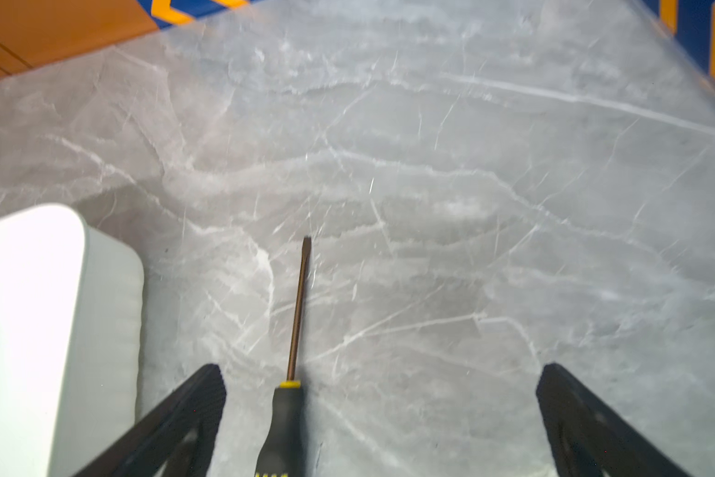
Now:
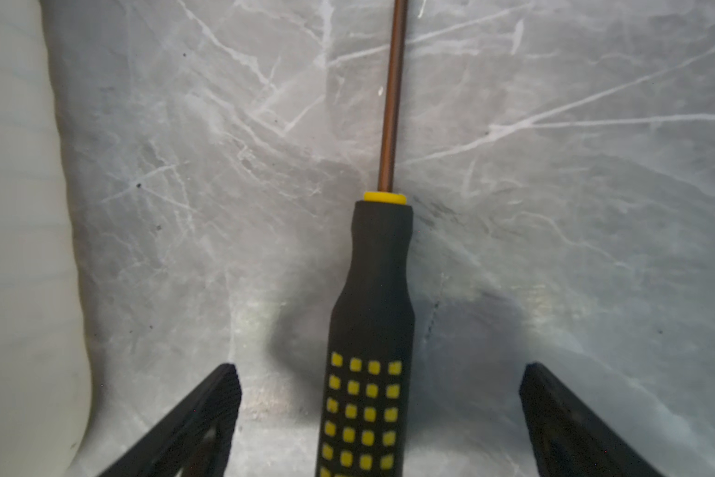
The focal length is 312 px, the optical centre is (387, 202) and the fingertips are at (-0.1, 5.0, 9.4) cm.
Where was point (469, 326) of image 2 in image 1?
[338, 456]
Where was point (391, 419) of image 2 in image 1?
out of view
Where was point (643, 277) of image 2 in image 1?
[423, 413]
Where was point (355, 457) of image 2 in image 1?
out of view
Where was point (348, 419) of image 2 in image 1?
out of view
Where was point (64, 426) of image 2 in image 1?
out of view
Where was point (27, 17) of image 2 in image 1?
[136, 311]
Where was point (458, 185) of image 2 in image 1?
[330, 371]
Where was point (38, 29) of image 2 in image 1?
[138, 314]
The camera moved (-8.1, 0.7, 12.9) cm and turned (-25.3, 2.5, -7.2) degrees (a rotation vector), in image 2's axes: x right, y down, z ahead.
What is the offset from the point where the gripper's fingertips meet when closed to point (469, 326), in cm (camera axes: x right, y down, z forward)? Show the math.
In image 1: (338, 456)
Lens distortion: small
With the camera's turn undone = (338, 456) rotated by (25.3, -2.5, 7.2) degrees = (317, 273)
Parallax in x = 317 - 469 = -152 px
Pixels from centre = 317 - 387 = -70 px
Depth = (focal length * move right - pixels from centre * move ahead) / parallax = (312 * (-8.1) - (-70) * 12.9) / (-152) = (-2527.2 - (-903)) / (-152) = -1624.2 / (-152) = 10.7 cm
Right of the camera: about 2.8 cm
Down from the camera: about 4.0 cm
Offset = (right, down, depth) - fingertips = (2.8, 4.0, 10.7) - (-0.1, 5.0, 9.4) = (2.9, -1.0, 1.3) cm
Would closing now pinch that exact spot? no
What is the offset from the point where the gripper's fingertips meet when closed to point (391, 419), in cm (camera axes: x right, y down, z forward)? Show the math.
In image 1: out of view, so can't triangulate
Depth: about 8.4 cm
Right of the camera: about 0.1 cm
Down from the camera: about 5.5 cm
Offset = (right, down, depth) - fingertips = (0.1, 5.5, 8.4) - (-0.1, 5.0, 9.4) = (0.2, 0.5, -1.0) cm
Would closing now pinch that exact spot? yes
